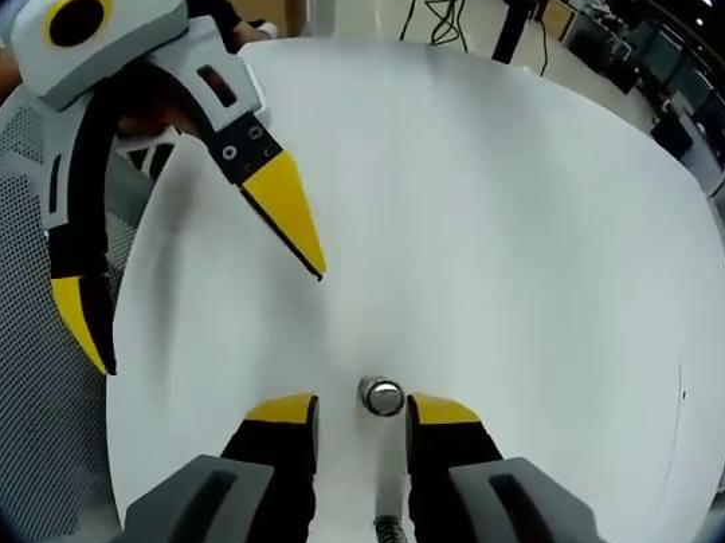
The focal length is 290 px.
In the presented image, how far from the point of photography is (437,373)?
0.506 ft

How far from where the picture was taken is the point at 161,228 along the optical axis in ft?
0.593

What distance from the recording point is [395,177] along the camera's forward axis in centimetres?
20.4

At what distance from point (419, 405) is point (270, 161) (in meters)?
0.104

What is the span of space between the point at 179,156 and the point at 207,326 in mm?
169

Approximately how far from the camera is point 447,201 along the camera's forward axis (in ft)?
0.653

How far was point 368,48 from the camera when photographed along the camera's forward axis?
0.949 feet

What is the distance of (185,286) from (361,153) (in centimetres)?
16.4

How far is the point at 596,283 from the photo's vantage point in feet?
0.600

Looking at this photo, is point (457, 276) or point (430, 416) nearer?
point (430, 416)

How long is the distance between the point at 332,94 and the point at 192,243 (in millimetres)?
193

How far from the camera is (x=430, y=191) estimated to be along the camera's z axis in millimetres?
202

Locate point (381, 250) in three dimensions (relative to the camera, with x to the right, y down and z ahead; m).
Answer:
(0.012, -0.014, 0.181)

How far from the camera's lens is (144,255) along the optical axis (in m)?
0.172

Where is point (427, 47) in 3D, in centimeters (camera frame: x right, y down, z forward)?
(9.5, -31.7, 30.3)

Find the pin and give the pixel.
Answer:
(383, 396)

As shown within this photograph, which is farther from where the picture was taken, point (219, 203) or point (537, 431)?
point (219, 203)

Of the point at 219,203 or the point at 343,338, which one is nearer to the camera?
the point at 343,338
